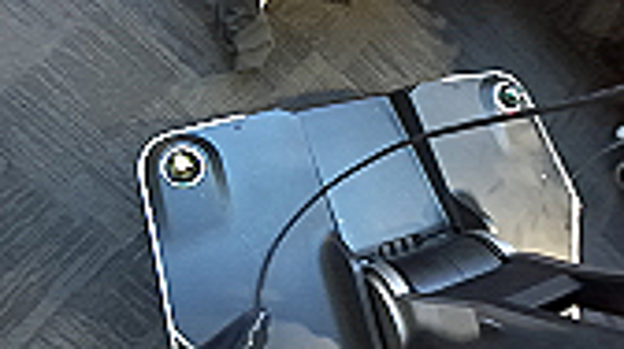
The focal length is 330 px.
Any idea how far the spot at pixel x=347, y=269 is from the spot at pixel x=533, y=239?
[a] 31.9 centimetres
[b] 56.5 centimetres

[a] 31.9 centimetres

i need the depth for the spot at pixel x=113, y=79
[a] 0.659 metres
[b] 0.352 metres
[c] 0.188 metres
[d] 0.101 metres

[a] 0.659 metres

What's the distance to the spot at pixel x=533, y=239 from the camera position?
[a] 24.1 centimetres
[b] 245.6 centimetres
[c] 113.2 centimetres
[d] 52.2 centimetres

[d] 52.2 centimetres

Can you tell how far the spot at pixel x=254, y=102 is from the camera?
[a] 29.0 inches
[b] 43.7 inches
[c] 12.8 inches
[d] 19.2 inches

[a] 29.0 inches

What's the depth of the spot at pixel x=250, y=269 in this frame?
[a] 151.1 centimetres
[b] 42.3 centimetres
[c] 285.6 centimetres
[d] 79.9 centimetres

[b] 42.3 centimetres

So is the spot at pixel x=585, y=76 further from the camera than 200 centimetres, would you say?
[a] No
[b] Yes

[a] No

